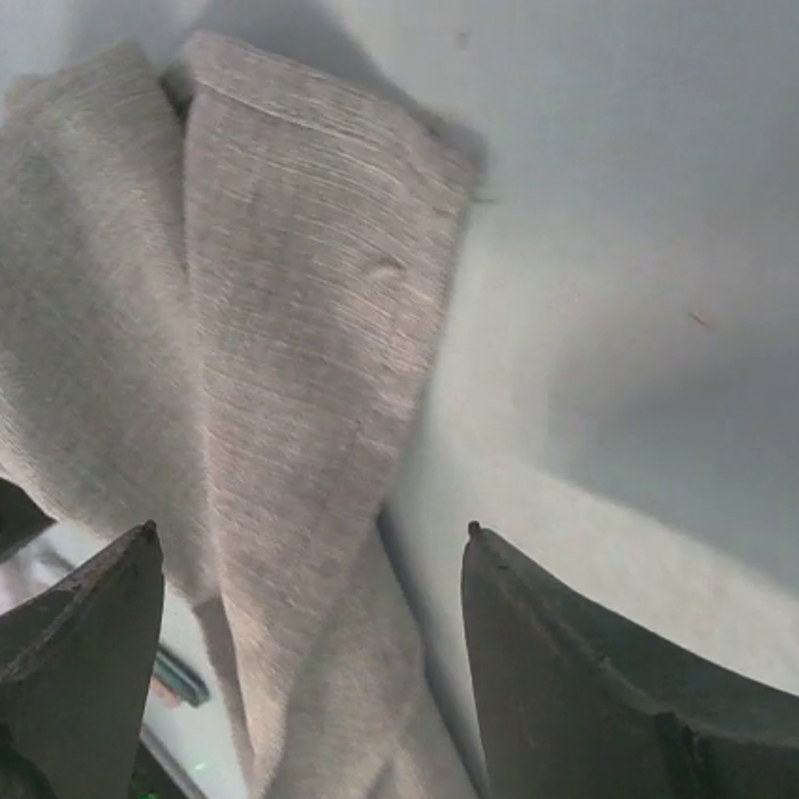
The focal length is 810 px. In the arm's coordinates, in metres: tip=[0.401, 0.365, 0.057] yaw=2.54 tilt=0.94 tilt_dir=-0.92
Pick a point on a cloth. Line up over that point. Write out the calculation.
Cloth: pixel (149, 324)
Going straight down, the gripper lands at: (466, 457)
Offset right in the picture ≈ -0.081 m
Offset up in the picture ≈ 0.008 m
Picture right, in the arm's axes = (cos(yaw), sin(yaw)) = (cos(2.54), sin(2.54)) = (-0.824, 0.566)
Picture up, in the arm's axes = (-sin(yaw), cos(yaw)) = (-0.566, -0.824)
Move = offset right · picture right + offset up · picture up = -0.081 · (-0.824, 0.566) + 0.008 · (-0.566, -0.824) = (0.062, -0.052) m
Target = tip + move = (0.401, 0.365) + (0.062, -0.052) = (0.463, 0.313) m
Distance to move = √(0.062² + (-0.052)²) = 0.081 m
Lined up before moving (within 0.02 m)? 0.081 ≥ 0.02, so no
